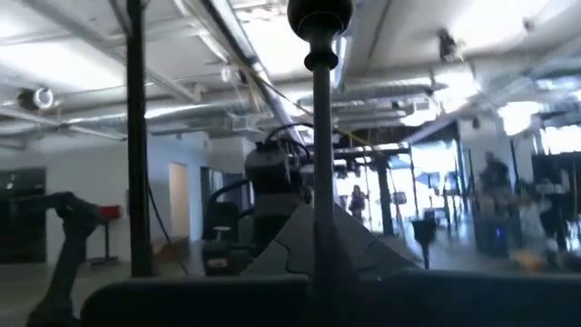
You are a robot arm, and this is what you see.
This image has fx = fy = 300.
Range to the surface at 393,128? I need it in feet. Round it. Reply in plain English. Estimated at 17 ft.
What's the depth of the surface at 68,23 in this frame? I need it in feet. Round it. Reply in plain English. About 9 ft from the camera.
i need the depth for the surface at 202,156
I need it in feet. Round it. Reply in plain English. About 18 ft.
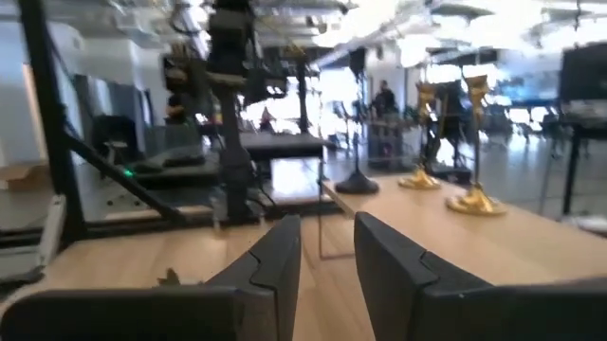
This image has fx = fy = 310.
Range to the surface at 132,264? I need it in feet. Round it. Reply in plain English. Estimated at 2 ft.
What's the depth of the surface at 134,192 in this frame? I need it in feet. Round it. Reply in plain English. About 2 ft from the camera.
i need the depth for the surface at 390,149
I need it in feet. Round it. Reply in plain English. About 16 ft.
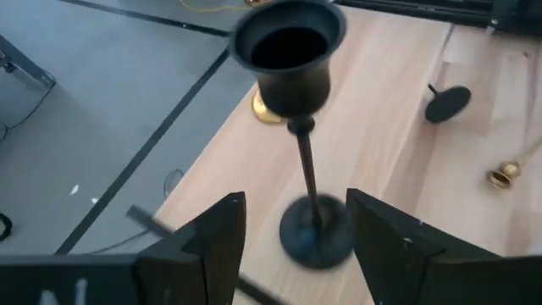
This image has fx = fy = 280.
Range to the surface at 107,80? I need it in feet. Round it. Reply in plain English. Estimated at 7 ft.
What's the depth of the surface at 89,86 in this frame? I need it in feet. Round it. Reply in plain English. About 7 ft from the camera.
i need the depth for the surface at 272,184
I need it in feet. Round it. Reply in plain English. About 1 ft.
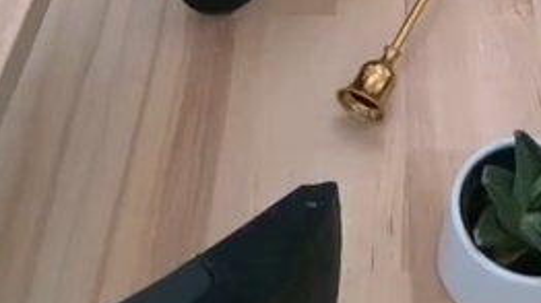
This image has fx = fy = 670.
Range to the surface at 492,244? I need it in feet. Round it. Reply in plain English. Estimated at 1 ft.
